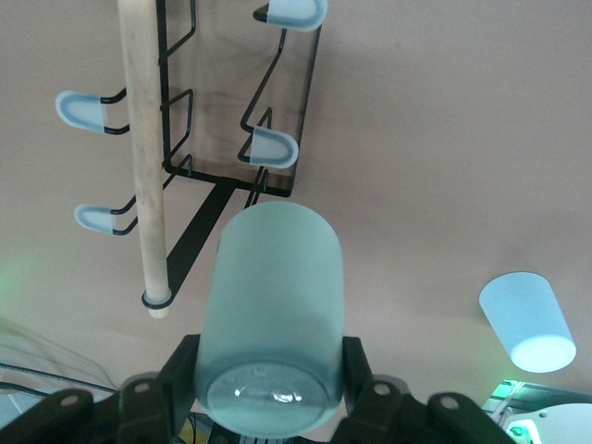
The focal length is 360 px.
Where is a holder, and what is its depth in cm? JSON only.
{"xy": [227, 189], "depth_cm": 35.4}
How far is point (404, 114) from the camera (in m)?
0.313
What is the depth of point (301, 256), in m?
0.164
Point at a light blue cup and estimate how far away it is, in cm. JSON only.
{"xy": [527, 320], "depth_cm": 35.4}
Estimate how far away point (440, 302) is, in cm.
43.3
